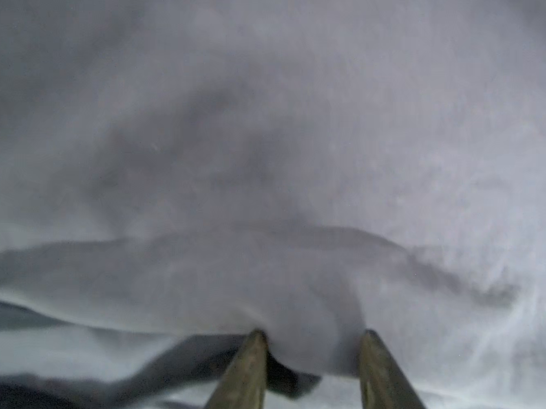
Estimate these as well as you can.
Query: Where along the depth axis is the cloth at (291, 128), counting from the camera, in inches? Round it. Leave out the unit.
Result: 4
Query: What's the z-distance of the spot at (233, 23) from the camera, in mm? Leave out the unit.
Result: 91
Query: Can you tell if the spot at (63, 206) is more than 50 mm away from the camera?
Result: Yep.
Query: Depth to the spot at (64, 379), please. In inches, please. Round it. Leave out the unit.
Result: 5
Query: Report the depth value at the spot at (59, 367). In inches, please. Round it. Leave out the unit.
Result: 5
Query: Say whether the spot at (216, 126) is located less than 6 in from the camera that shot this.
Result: Yep.
